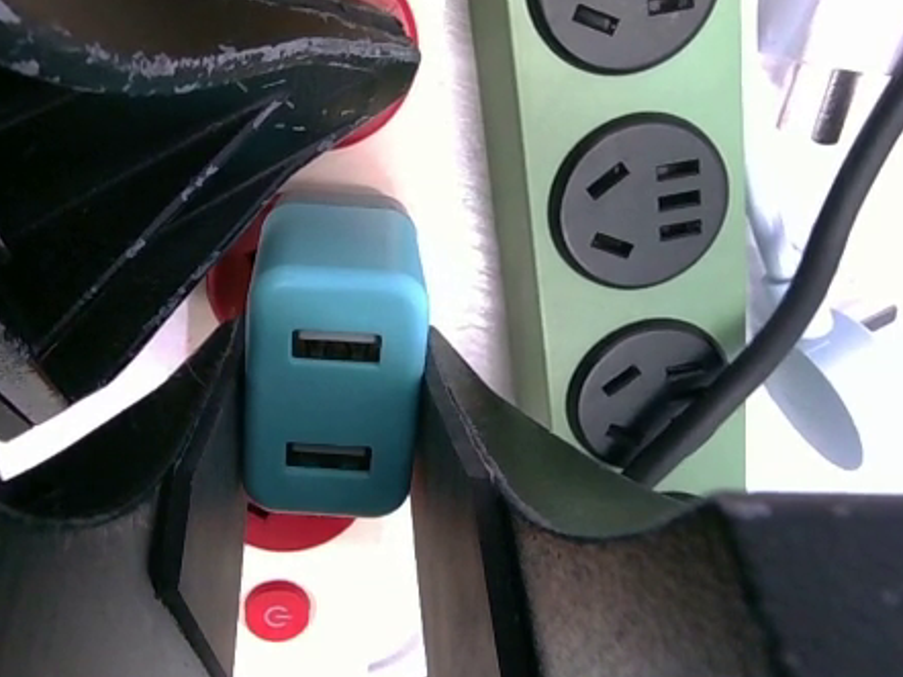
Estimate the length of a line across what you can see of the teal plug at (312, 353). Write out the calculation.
True size ≈ 2.6 cm
Endpoints: (245, 352), (424, 356)
Size in the image = √((424 - 245)² + (356 - 352)²) = 179 px
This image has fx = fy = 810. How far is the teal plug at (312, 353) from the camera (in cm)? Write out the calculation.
Distance from the camera = focal length · true size / size in the image = 810 · 2.6 / 179 = 11.8 cm
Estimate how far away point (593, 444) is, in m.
0.180
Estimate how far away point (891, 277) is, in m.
0.205
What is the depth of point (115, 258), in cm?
10.7
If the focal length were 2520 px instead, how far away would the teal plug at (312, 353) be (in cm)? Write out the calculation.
Distance from the camera = focal length · true size / size in the image = 2520 · 2.6 / 179 = 36.6 cm
